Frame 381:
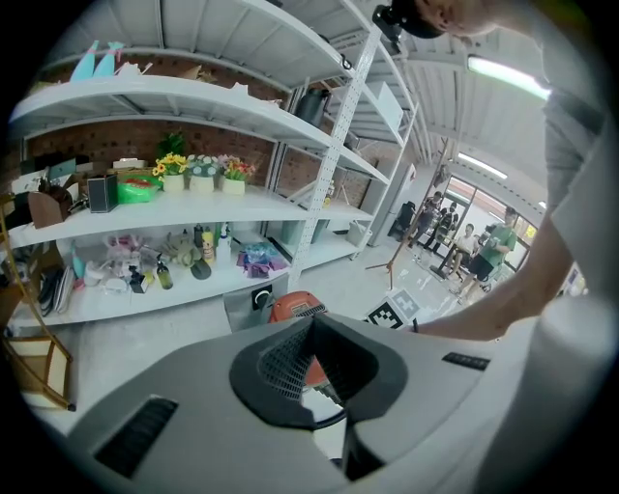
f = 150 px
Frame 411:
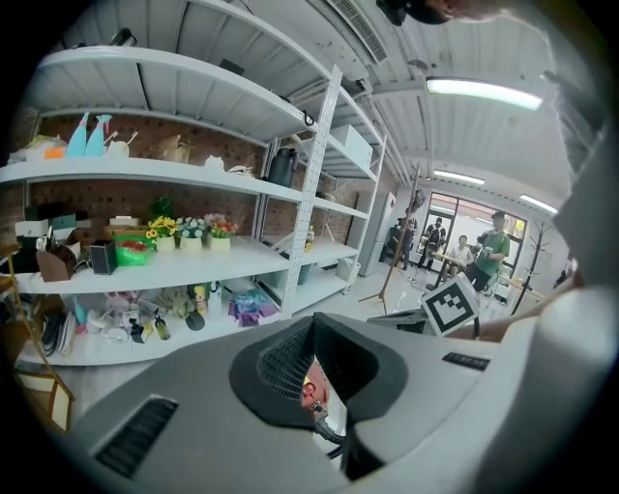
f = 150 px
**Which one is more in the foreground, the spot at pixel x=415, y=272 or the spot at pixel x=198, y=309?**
spot at pixel x=198, y=309

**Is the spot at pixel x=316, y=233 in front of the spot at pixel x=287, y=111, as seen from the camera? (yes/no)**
No.

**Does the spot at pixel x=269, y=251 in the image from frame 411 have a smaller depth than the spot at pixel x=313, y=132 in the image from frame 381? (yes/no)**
No.

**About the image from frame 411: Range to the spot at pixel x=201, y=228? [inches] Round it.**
27

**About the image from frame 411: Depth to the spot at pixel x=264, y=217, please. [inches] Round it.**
51

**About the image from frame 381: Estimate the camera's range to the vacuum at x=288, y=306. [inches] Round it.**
18

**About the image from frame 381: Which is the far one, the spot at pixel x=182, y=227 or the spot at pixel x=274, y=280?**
spot at pixel x=182, y=227

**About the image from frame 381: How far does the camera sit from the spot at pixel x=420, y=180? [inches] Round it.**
156

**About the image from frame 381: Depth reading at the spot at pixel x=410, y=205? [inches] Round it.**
164

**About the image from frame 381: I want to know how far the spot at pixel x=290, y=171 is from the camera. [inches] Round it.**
52

